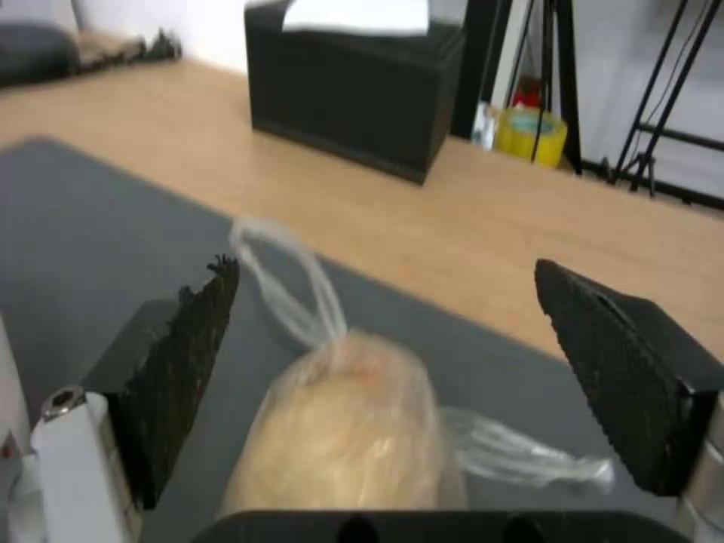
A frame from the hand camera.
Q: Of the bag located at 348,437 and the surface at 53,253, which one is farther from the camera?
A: the surface at 53,253
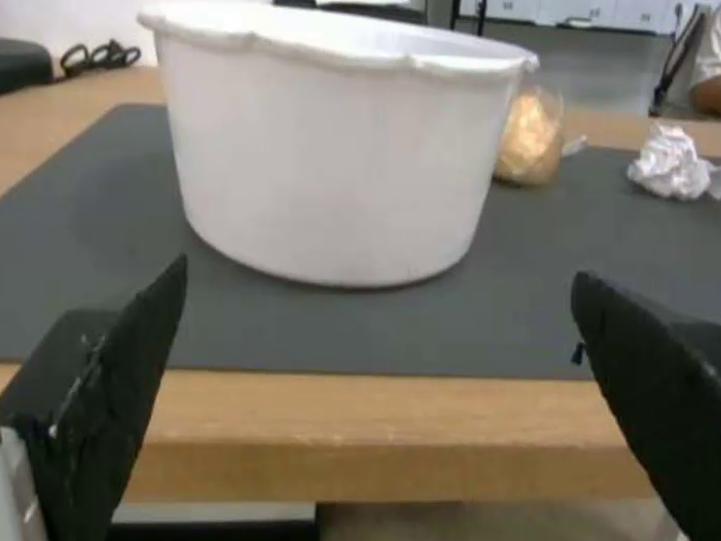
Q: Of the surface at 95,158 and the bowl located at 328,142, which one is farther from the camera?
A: the surface at 95,158
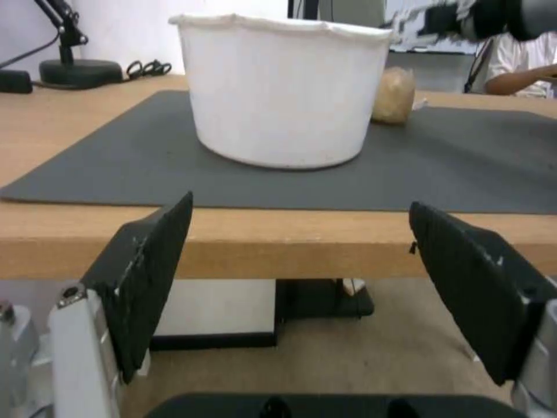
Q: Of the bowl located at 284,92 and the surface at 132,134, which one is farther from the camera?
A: the surface at 132,134
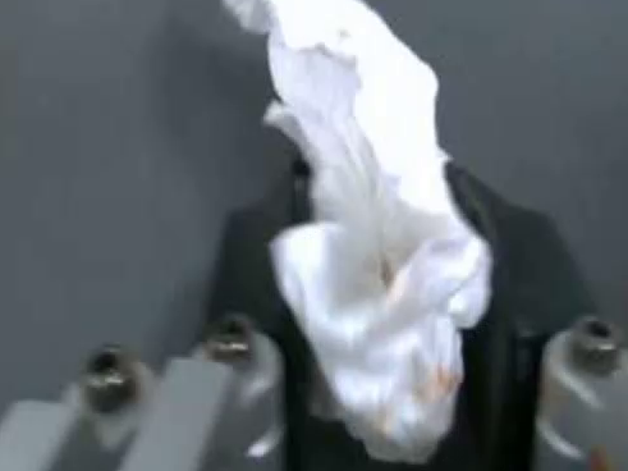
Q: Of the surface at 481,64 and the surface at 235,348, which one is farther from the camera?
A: the surface at 481,64
